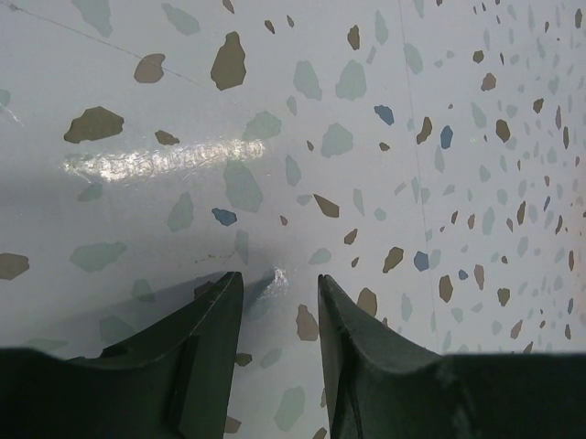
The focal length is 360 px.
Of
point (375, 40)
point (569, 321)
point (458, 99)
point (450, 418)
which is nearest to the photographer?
point (450, 418)

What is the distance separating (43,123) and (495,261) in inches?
11.20

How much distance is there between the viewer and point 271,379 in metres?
0.16

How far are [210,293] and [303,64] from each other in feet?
0.37

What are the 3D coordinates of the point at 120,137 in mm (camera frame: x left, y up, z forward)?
(63, 30, 126)

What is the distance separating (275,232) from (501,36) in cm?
23.5

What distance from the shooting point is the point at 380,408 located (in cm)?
5.2

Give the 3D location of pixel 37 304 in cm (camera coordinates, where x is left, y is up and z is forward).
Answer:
(8.5, -2.7, 11.4)

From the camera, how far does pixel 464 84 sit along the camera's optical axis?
237 mm

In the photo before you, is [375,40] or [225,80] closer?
[225,80]

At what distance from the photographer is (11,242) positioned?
4.34 inches

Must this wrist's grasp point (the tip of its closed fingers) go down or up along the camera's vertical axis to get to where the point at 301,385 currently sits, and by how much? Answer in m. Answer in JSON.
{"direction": "down", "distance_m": 0.055}

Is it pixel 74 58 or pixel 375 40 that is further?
pixel 375 40

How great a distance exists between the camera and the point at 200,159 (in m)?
0.14

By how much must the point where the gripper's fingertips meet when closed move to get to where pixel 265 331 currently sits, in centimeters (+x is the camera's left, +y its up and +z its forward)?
(0.7, -2.5, 1.3)

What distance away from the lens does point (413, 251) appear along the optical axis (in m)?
0.21

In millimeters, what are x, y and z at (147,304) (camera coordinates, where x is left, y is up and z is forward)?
(57, -31, 133)

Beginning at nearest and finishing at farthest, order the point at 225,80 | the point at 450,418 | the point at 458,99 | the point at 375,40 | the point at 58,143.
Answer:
the point at 450,418 → the point at 58,143 → the point at 225,80 → the point at 375,40 → the point at 458,99

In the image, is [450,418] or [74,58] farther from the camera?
[74,58]

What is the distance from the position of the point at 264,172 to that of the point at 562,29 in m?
0.33

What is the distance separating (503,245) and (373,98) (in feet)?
0.55

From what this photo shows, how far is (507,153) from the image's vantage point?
10.69 inches

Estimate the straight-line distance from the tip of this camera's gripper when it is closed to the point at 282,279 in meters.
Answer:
0.02

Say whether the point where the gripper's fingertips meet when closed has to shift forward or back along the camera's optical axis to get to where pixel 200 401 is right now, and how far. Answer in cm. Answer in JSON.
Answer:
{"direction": "back", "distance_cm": 6.6}

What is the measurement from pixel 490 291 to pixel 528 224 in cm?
7.6

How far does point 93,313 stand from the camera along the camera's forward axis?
123mm

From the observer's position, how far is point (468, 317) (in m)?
0.25
